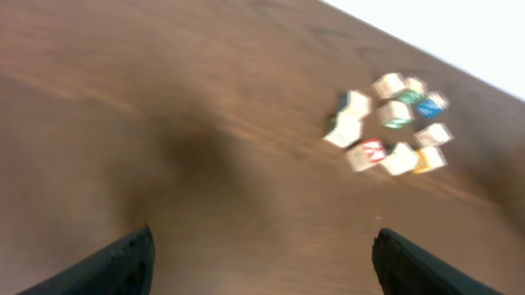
Would the test x < width / 2 evaluate to true for the ball block @ (367, 154)? Answer: no
Swinging the camera left or right: which one points it more at the bee block @ (396, 115)? Answer: right
